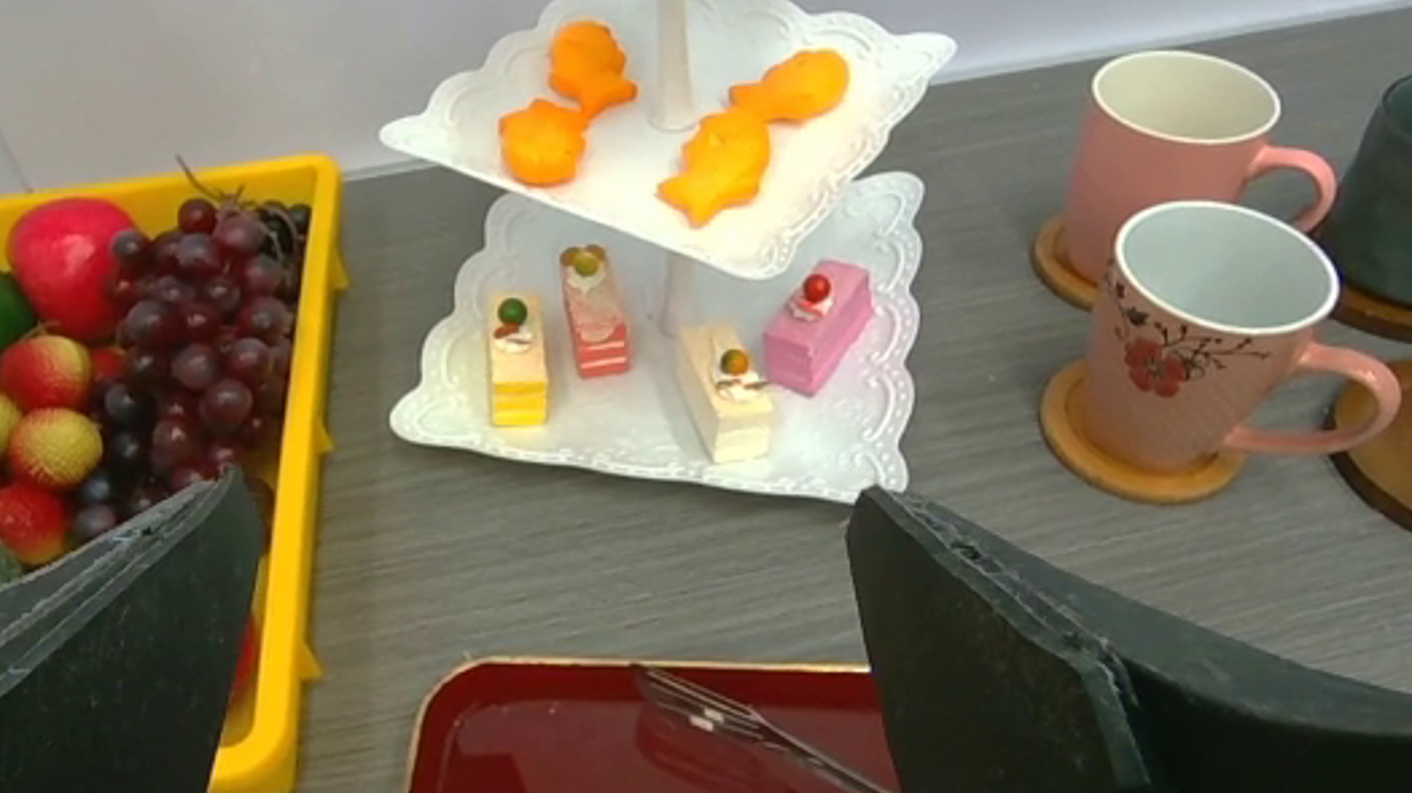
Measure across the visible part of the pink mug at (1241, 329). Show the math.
Real size: about 10.4 cm
Edges: (1241, 208), (1241, 450)
Size in the image = 450 - 208 = 242 px
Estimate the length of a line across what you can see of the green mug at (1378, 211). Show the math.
Real size: about 9.5 cm
Edges: (1378, 106), (1378, 297)
Size in the image = 297 - 106 = 191 px
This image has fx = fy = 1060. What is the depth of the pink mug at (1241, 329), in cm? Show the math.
Distance from the camera = focal length * real size / size in the image = 1060 * 10.4 / 242 = 45.6 cm
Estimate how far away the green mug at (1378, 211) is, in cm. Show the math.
Distance from the camera = focal length * real size / size in the image = 1060 * 9.5 / 191 = 52.7 cm
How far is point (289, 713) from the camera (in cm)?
38.2
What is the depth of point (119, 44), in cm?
64.2
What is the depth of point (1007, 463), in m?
0.495
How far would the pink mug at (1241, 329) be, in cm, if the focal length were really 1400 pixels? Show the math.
Distance from the camera = focal length * real size / size in the image = 1400 * 10.4 / 242 = 60.2 cm
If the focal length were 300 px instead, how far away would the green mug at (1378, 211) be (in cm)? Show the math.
Distance from the camera = focal length * real size / size in the image = 300 * 9.5 / 191 = 14.9 cm
